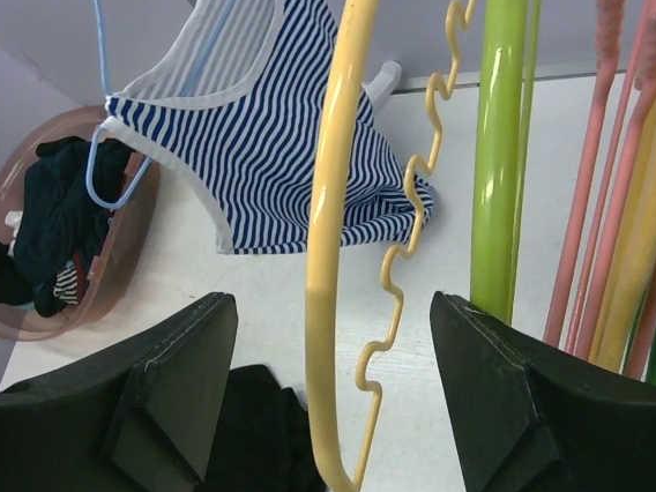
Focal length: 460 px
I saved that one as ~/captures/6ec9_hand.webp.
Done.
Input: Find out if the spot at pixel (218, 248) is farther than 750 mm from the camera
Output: No.
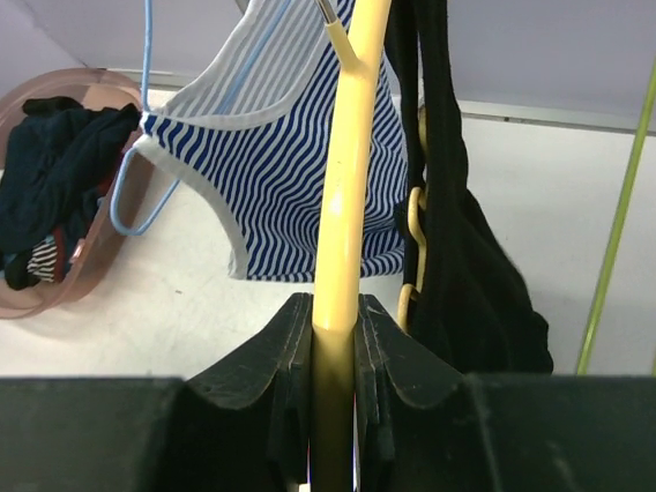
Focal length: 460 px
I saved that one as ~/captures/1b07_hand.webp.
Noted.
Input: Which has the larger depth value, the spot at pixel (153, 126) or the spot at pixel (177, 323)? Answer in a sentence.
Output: Between the spot at pixel (153, 126) and the spot at pixel (177, 323), the greater distance from the camera belongs to the spot at pixel (177, 323).
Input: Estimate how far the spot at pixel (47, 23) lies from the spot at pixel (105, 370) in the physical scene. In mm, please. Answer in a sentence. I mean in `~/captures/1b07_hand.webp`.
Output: The real-world distance between the spot at pixel (105, 370) and the spot at pixel (47, 23) is approximately 651 mm.
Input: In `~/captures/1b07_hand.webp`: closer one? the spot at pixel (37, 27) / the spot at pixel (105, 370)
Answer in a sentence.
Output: Looking at the spot at pixel (37, 27) and the spot at pixel (105, 370), the camera sits closer to the spot at pixel (105, 370).
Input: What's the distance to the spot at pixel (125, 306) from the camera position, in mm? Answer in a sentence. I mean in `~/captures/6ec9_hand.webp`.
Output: The range from the camera to the spot at pixel (125, 306) is 788 mm.
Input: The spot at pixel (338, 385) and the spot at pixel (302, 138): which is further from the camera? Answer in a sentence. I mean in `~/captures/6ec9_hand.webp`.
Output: Looking at the spot at pixel (338, 385) and the spot at pixel (302, 138), the one further back is the spot at pixel (338, 385).
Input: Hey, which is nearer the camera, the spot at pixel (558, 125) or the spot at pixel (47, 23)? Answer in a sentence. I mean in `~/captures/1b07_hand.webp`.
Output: Looking at the spot at pixel (558, 125) and the spot at pixel (47, 23), what sits nearer the lens is the spot at pixel (558, 125).
